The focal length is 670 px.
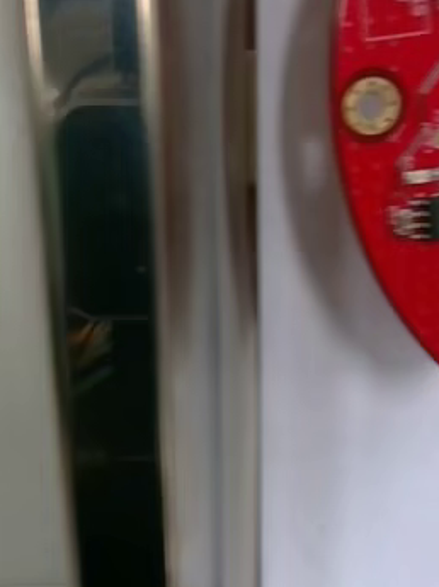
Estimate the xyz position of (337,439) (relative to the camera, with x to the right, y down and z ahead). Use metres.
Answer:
(0.017, 0.021, 0.098)

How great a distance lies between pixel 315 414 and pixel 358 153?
1.49 inches

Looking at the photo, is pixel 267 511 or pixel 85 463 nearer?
pixel 85 463

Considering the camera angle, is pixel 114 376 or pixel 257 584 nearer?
pixel 114 376

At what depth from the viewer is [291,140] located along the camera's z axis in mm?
90

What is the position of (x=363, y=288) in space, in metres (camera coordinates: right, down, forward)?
(0.019, 0.000, 0.094)

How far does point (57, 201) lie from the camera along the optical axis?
0.211 feet

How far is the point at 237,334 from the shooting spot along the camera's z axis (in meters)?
0.092

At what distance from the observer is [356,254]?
3.67 inches

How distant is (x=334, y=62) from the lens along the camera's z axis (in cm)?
7.6

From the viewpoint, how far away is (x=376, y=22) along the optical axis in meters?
0.075

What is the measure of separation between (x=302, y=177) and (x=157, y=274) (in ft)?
0.107

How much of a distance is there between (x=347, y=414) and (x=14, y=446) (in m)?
0.050

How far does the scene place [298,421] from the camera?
0.097 meters

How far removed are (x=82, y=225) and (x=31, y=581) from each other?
68 mm

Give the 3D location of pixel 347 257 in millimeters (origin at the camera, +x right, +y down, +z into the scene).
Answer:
(17, -5, 93)

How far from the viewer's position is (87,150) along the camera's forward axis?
0.063 meters

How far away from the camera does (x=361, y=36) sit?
7.5 cm

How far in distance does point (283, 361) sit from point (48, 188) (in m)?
0.044

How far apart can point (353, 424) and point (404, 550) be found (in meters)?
0.023
